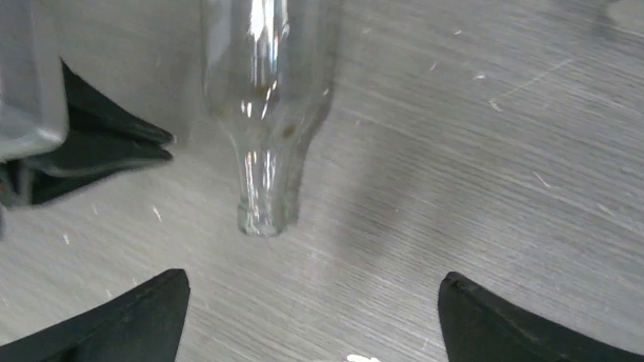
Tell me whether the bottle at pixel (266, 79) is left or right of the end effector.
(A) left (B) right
(A) left

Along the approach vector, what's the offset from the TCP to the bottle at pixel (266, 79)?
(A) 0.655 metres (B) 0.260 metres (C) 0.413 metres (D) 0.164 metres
(D) 0.164 metres

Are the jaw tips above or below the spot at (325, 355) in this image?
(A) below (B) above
(B) above

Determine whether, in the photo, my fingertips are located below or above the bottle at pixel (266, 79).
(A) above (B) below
(B) below

